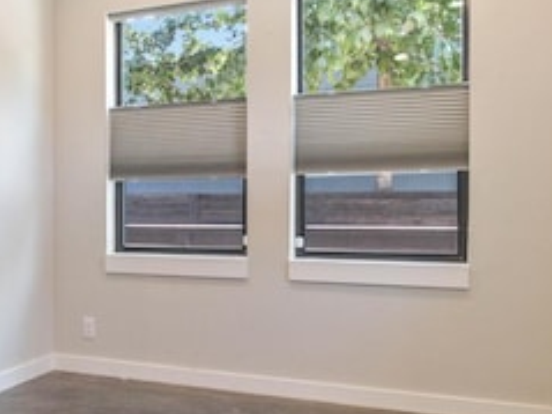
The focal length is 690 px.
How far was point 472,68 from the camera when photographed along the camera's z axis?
155 inches

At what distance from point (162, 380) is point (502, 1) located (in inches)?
110

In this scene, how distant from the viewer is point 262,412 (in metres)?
3.76

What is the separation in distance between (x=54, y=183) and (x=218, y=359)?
158cm

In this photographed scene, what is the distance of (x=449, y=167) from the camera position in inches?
156

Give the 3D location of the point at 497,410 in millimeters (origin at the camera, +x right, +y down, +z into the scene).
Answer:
(1073, 1043, 3852)

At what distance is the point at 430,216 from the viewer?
4054mm

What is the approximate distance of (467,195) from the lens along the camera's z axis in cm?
396

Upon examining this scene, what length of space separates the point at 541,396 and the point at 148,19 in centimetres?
309

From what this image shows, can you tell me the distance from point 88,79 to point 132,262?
1243mm

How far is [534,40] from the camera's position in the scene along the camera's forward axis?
3.85m

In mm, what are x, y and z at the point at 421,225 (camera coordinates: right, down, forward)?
(742, 108, 4061)

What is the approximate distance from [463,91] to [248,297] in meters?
1.60

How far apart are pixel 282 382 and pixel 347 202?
1.11 meters

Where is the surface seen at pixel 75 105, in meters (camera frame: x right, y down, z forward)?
(-1.34, -0.68, 4.43)

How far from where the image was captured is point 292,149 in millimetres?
4117

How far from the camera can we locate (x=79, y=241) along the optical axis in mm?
4407

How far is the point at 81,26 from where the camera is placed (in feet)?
14.5
